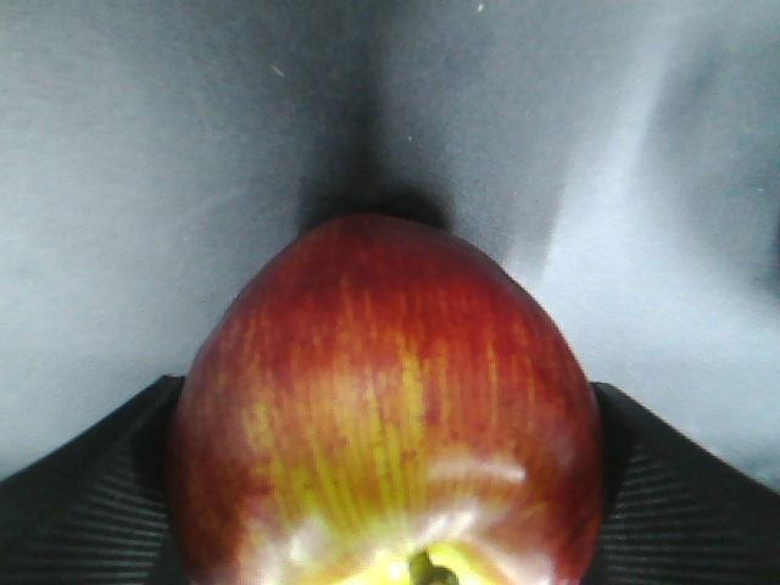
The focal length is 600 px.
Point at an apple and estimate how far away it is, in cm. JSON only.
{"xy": [385, 423], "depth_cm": 8.4}
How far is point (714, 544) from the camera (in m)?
0.076
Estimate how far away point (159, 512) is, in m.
0.102
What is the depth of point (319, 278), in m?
0.098
